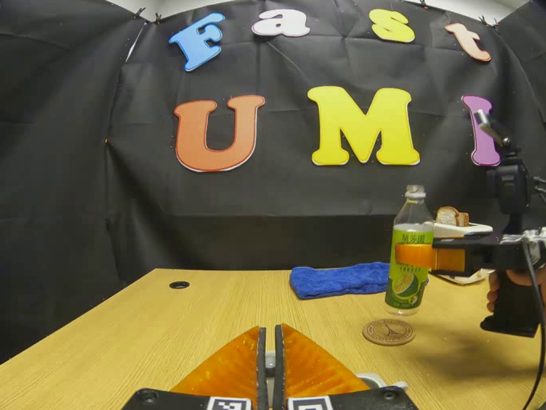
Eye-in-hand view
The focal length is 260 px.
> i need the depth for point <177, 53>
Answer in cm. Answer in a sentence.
In camera coordinates, point <177, 53> has a depth of 81.9 centimetres.
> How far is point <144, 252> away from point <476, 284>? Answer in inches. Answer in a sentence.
The straight-line distance between point <144, 252> and point <476, 284> is 40.1 inches.
